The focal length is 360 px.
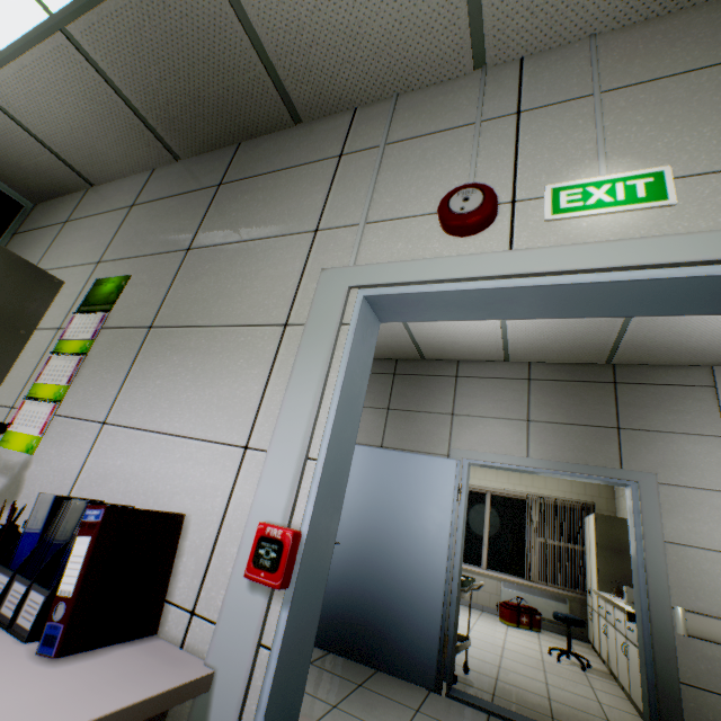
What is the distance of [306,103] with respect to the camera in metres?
1.97

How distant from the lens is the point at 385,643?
3.43 meters

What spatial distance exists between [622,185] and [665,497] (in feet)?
11.0

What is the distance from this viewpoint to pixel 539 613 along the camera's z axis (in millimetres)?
6648

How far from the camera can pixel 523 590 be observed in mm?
7195

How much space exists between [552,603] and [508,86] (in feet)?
27.9

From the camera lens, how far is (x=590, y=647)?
20.7ft

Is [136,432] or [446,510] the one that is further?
[446,510]

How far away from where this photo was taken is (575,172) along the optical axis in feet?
4.03

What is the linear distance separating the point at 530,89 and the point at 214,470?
6.38 feet

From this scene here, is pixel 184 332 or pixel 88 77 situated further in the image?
pixel 88 77

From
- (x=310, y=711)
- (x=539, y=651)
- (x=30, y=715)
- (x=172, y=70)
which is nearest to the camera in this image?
(x=30, y=715)

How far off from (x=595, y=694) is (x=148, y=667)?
5390mm

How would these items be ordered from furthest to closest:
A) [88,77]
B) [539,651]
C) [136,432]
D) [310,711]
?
[539,651]
[310,711]
[88,77]
[136,432]

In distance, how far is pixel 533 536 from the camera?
747 centimetres

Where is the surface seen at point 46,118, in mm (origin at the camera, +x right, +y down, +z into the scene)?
(-2103, -1619, 2416)

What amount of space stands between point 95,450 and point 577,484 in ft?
28.7

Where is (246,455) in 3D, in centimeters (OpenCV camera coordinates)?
(-39, 33, 123)

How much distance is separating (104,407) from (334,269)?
1224 mm

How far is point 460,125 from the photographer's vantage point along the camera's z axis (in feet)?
5.11

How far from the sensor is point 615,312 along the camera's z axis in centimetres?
115

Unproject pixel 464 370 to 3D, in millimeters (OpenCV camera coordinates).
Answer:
(1289, 118, 4461)

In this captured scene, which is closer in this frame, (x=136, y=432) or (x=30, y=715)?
(x=30, y=715)
